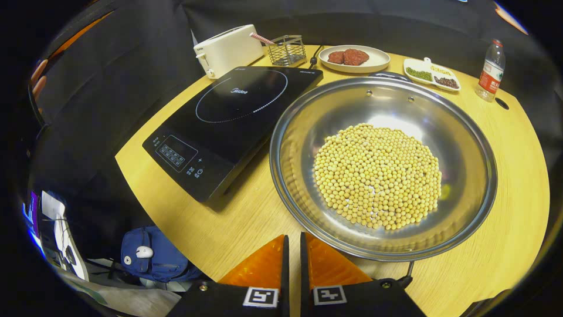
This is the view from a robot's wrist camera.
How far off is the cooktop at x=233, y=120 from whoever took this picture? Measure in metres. 0.299 m
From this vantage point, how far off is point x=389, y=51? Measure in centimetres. 46.9 cm
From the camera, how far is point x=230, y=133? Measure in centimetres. 28.0 cm
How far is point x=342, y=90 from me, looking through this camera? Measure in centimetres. 26.2 cm
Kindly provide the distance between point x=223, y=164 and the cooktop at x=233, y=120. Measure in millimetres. 98 mm
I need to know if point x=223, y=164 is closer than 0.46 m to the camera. Yes
